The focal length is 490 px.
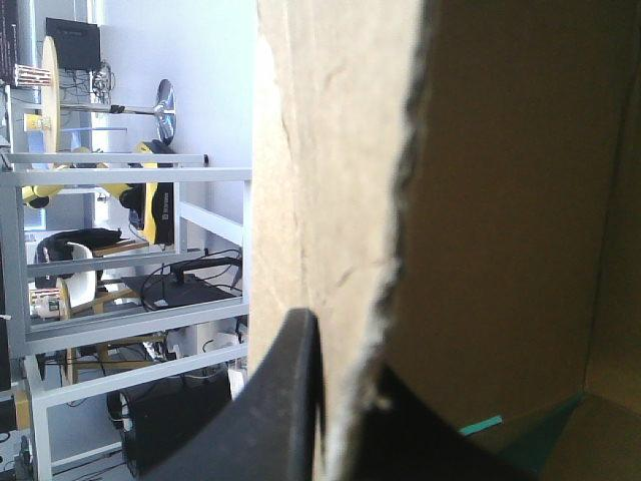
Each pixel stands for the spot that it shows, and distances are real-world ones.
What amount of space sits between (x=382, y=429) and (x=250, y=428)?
0.018m

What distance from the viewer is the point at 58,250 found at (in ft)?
8.486

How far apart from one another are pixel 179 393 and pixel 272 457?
2.204 m

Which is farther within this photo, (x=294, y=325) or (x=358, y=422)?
(x=294, y=325)

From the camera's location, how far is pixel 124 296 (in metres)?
2.360

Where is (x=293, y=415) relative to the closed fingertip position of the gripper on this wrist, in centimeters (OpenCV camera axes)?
(-0.5, -0.2, -4.6)

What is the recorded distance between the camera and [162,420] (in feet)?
6.682

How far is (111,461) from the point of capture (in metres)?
2.212

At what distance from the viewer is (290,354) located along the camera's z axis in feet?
0.306

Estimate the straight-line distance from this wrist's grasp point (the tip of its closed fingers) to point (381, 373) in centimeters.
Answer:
3.6

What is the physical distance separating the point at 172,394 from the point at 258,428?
2188 mm

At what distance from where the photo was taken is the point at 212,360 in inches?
55.90

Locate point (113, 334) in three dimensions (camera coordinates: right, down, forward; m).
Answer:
(-0.533, 0.311, 1.313)

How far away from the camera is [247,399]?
0.079 m

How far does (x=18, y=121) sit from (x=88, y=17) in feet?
3.749

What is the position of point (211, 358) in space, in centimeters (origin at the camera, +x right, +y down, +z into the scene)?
(-29.8, 40.6, 141.8)

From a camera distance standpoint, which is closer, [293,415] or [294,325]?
[293,415]

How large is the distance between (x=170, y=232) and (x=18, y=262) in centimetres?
136.0

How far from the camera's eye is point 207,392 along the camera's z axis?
2.142 meters

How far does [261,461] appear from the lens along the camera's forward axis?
0.061 metres

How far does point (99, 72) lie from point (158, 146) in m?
1.235

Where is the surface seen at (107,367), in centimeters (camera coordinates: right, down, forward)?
(-99.6, 72.3, 238.6)
